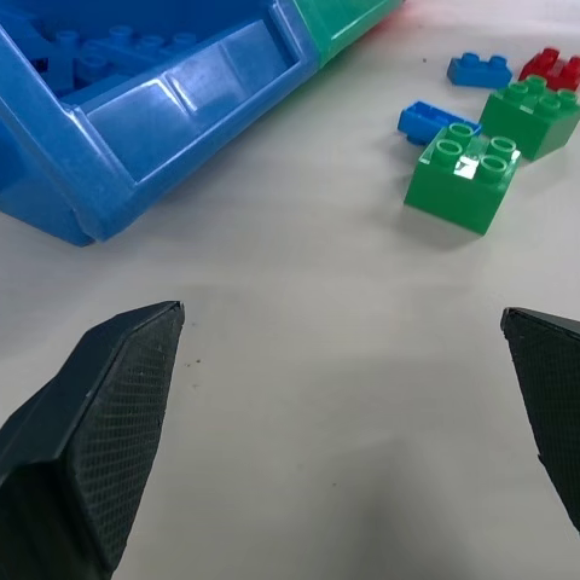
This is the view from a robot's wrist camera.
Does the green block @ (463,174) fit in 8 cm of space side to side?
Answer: yes
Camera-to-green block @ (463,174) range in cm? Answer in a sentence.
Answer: The range from the camera to the green block @ (463,174) is 16.8 cm.
